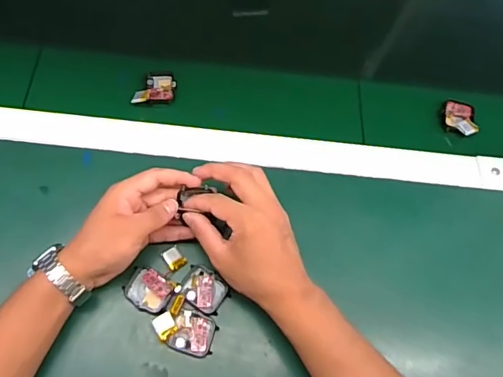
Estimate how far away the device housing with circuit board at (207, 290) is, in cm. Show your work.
Opposite edges: (184, 278), (223, 301)
Actual size ≈ 4.6 cm
Size in pixels = √((223 − 184)² + (301 − 278)²) = 45 px
Focal length ≈ 460 px
Distance = focal length × actual size ÷ size in pixels = 460 × 4.6 ÷ 45 = 47.0 cm
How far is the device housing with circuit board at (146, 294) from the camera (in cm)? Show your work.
Opposite edges: (130, 278), (167, 303)
Actual size ≈ 4.5 cm
Size in pixels = √((167 − 130)² + (303 − 278)²) = 45 px
Distance = focal length × actual size ÷ size in pixels = 460 × 4.5 ÷ 45 = 46.0 cm
